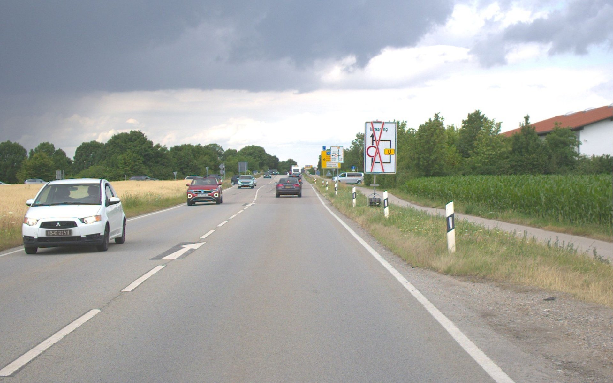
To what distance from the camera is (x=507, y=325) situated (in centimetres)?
1118

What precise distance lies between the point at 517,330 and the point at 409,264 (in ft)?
24.9

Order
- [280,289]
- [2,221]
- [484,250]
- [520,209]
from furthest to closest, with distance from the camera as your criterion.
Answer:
[520,209] → [2,221] → [484,250] → [280,289]

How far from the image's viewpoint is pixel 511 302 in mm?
12831

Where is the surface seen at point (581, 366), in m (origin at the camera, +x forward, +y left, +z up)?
(8.60, -2.18, -1.40)

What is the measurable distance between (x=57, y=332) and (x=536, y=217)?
29.4 m

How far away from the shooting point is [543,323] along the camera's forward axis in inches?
437

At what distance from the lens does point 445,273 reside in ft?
53.8

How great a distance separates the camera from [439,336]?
33.5 feet

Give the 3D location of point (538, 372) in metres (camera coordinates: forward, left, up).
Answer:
(8.36, -1.79, -1.40)

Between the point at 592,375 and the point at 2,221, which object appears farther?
the point at 2,221

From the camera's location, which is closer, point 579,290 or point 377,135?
point 579,290

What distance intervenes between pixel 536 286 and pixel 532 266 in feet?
5.64

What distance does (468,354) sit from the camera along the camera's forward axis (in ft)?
30.4

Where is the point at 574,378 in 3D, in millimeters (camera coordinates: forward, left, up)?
(8216, -2026, -1425)

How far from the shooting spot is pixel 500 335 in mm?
10469

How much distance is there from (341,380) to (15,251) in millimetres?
16637

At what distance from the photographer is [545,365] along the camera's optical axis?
28.9ft

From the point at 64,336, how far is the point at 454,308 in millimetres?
4528

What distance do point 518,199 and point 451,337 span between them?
3697 centimetres

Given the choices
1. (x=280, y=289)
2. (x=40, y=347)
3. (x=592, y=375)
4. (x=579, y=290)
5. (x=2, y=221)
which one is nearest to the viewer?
(x=592, y=375)

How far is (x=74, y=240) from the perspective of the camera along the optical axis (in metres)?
22.6

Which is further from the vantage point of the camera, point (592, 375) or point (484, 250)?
point (484, 250)
